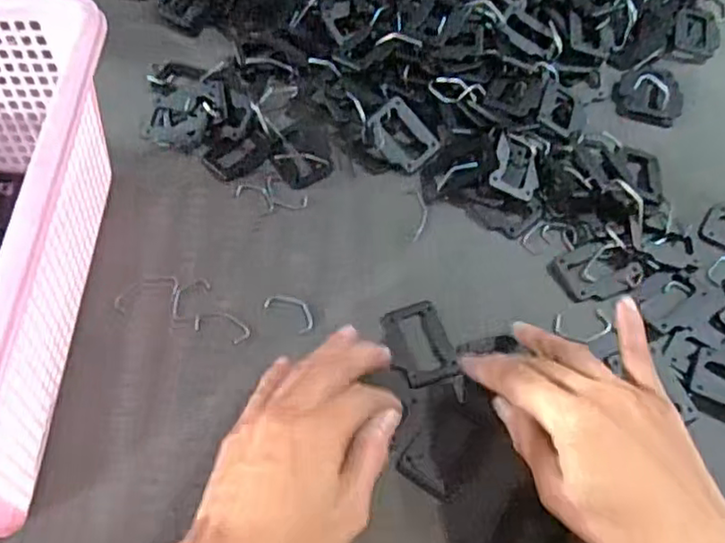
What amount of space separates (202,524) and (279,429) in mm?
52

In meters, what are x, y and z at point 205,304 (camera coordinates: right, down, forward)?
(-0.101, 0.021, 0.413)

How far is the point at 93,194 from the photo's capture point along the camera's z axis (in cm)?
42.7

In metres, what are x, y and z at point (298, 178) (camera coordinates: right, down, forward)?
(-0.046, -0.067, 0.463)

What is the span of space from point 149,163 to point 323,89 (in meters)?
0.140

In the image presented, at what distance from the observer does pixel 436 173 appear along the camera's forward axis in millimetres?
460

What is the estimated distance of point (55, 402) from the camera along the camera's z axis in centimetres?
37.1

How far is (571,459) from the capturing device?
11.58 inches

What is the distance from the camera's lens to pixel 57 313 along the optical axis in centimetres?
36.7

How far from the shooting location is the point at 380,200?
1.488 ft

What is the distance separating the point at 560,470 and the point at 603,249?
0.583ft

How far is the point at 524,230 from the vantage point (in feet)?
1.438

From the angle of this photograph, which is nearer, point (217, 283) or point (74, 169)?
point (74, 169)

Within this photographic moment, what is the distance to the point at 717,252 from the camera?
0.428 meters

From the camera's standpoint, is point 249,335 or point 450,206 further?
point 450,206

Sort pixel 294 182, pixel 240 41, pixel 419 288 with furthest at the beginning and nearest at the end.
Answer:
pixel 240 41 > pixel 294 182 > pixel 419 288

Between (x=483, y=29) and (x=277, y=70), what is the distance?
6.43 inches

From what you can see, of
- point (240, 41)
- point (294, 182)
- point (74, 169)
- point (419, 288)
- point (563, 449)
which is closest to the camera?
point (563, 449)

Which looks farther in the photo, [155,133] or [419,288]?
[155,133]

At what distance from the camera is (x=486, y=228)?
0.439m

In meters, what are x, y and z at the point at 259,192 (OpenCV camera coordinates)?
(-0.073, -0.056, 0.458)
